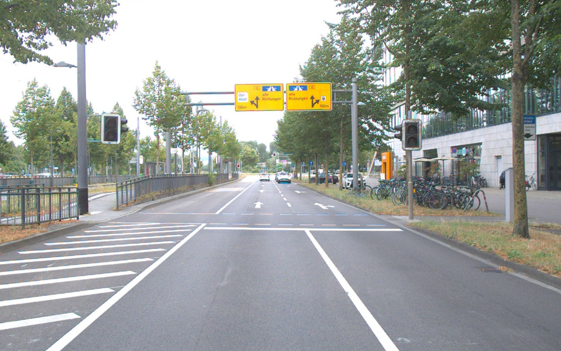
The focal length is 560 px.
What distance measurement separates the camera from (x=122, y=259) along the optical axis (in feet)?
31.5

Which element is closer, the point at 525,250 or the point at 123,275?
the point at 123,275

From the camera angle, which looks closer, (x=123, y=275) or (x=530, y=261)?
(x=123, y=275)

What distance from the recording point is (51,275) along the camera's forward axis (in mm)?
8166

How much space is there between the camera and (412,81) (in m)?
24.2

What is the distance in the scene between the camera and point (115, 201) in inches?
948

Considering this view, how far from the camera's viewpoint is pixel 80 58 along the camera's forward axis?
18.7m

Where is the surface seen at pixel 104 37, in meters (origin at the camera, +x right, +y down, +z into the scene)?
(-3.56, -2.66, 11.17)

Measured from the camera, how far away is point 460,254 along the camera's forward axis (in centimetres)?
1086

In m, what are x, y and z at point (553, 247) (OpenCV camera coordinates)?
(5.04, 1.27, 10.31)

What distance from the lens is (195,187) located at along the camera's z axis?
42437 millimetres

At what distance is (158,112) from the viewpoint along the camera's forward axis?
31.8 m

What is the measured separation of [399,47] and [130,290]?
54.5 ft

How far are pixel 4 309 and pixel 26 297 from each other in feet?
2.20

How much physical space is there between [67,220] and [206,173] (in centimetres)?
3579

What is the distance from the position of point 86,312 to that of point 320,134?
155 ft

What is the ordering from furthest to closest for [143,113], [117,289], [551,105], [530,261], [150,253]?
[551,105] → [143,113] → [150,253] → [530,261] → [117,289]

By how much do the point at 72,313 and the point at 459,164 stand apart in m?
52.4

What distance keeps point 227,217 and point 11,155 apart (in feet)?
166

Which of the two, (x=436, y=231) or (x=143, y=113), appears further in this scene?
(x=143, y=113)

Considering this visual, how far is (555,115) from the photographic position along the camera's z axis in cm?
3594

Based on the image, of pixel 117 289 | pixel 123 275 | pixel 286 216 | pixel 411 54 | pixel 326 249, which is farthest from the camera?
pixel 411 54

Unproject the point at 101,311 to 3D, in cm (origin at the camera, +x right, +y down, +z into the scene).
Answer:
(-199, 144, 615)
